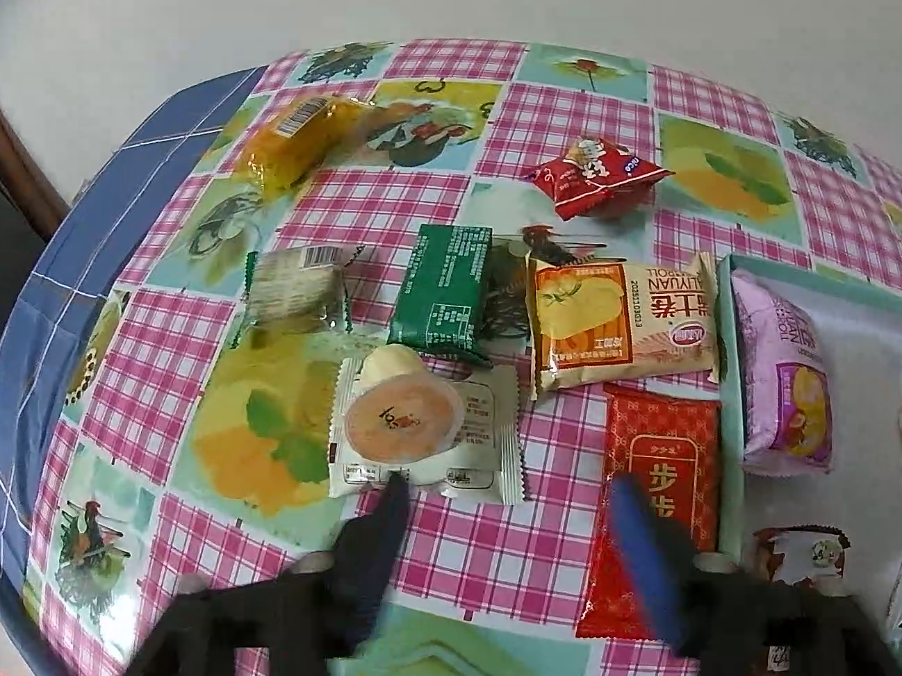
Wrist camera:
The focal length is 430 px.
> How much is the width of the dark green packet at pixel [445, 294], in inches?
Approximately 1.6 inches
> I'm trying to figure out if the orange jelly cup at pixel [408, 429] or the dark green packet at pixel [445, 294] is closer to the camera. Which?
The orange jelly cup
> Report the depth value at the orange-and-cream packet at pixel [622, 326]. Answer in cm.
Approximately 18.2 centimeters
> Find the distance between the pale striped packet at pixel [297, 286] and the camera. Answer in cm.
Approximately 20.5 centimeters
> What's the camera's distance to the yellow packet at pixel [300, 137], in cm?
Approximately 24.2 centimeters
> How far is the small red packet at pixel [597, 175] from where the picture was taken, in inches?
Approximately 8.4 inches
